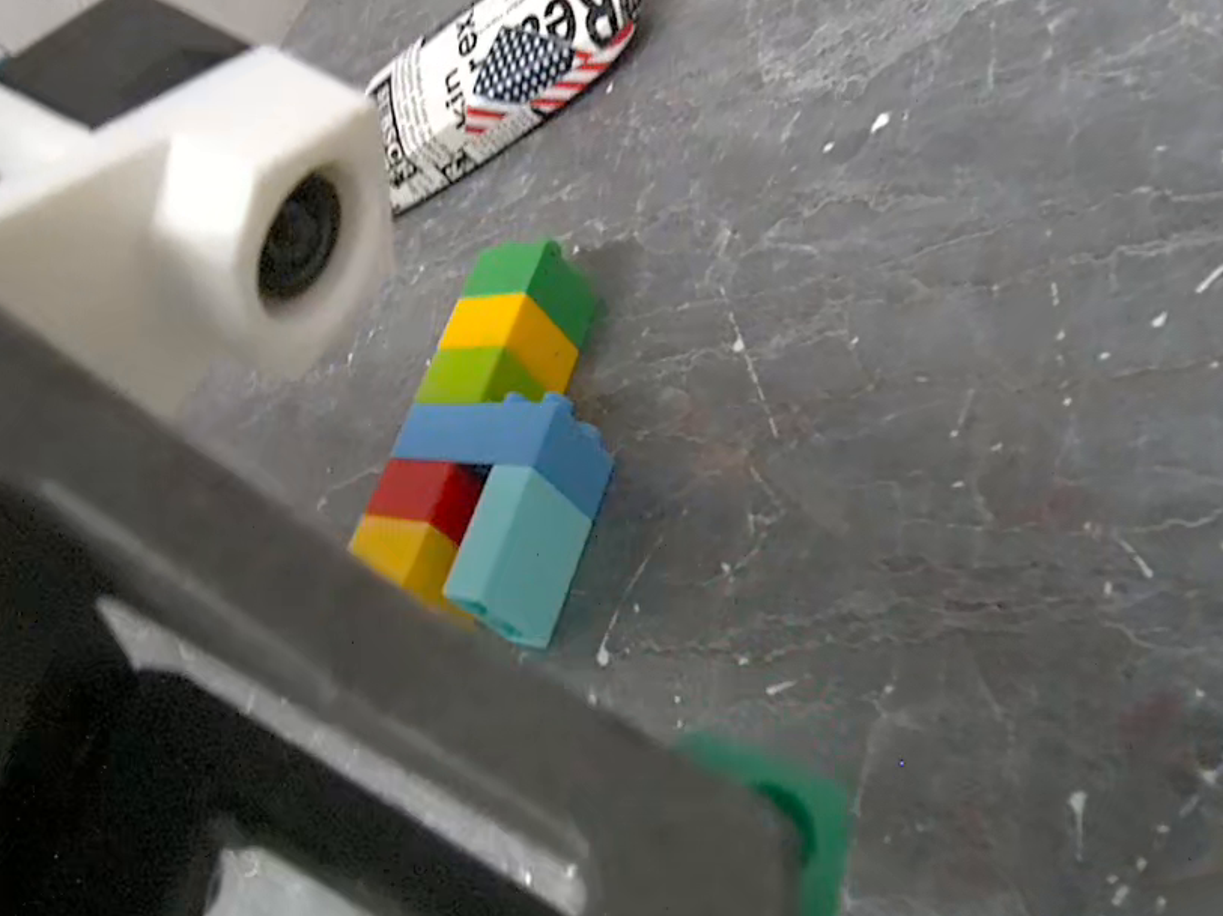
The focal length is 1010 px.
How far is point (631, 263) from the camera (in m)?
0.343
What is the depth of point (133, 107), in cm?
12.4
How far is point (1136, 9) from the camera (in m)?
0.271
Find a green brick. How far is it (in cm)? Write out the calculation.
Pixel: (522, 268)
Edges: (482, 255), (598, 309)
Span in pixels = √((598 - 482)² + (309 - 255)²) = 128 px
Real span ≈ 4.2 cm
Depth = focal length · real span / span in pixels = 1010 · 4.2 / 128 = 33.1 cm
